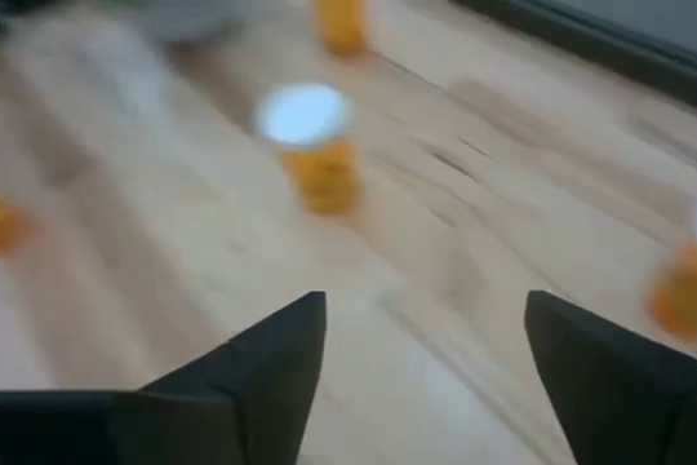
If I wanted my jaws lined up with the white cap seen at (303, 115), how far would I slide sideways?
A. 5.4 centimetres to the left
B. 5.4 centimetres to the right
A
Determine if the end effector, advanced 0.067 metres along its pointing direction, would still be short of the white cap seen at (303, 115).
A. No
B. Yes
B
